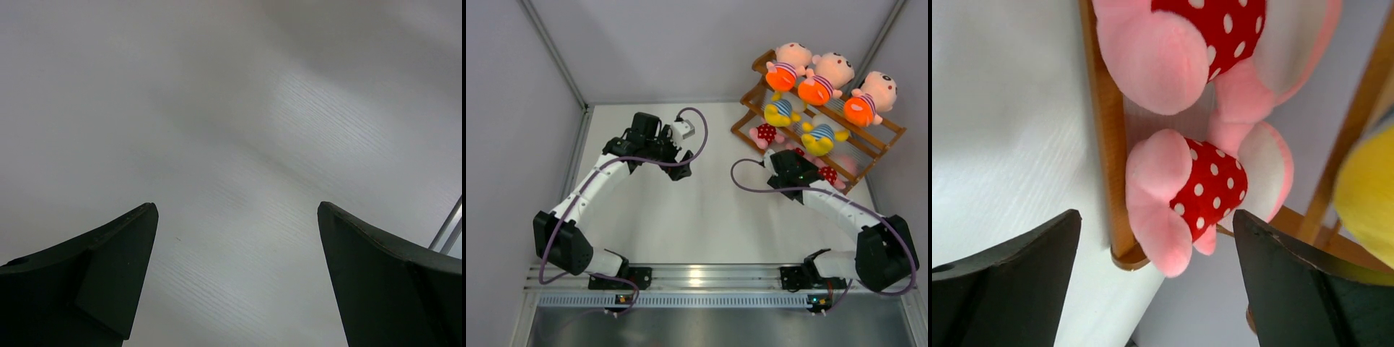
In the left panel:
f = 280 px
- What's the distance from my viewpoint to the thin metal bar at (449, 220)? Roughly is fine.
- 357 mm
- What distance is pixel (22, 24) from the camera at? Roughly is fine.
- 315 mm
- Give an estimate of the distance between pixel (145, 148) and the thin metal bar at (449, 220). Roughly is fine.
- 390 mm
- Distance, pixel (326, 116) to pixel (148, 42)? Roughly is fine.
- 228 mm
- How far away from the viewer does pixel (326, 116) sit? Roughly is fine.
- 341 mm
- Judging from the image, how far is pixel (209, 246) from pixel (22, 24)? Roughly is fine.
- 330 mm
